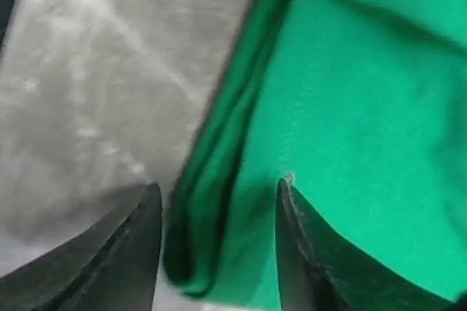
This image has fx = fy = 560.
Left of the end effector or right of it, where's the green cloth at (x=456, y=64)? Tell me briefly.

Right, judging by the image.

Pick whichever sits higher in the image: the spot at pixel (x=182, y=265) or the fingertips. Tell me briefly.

The fingertips are higher in the image.

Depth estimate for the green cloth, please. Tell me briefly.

Around 0.167 m.

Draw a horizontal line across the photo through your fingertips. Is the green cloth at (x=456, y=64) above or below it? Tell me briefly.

In the photo, the green cloth at (x=456, y=64) is above the fingertips.

